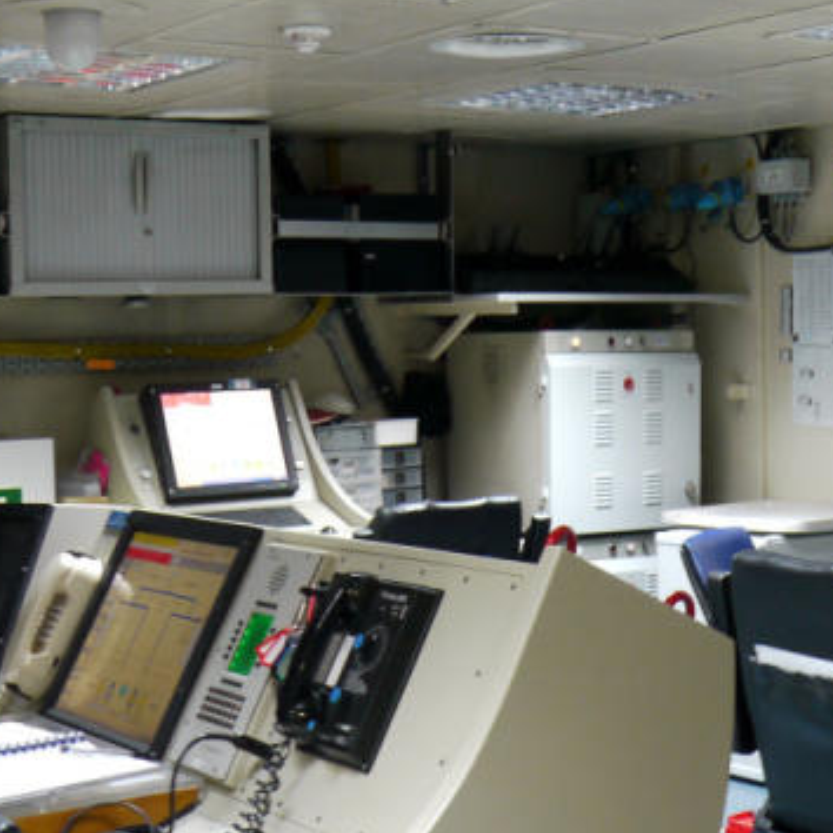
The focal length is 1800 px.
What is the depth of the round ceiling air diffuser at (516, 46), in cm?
441.8
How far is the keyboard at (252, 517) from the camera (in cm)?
586.3
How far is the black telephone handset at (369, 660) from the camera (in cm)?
220.7
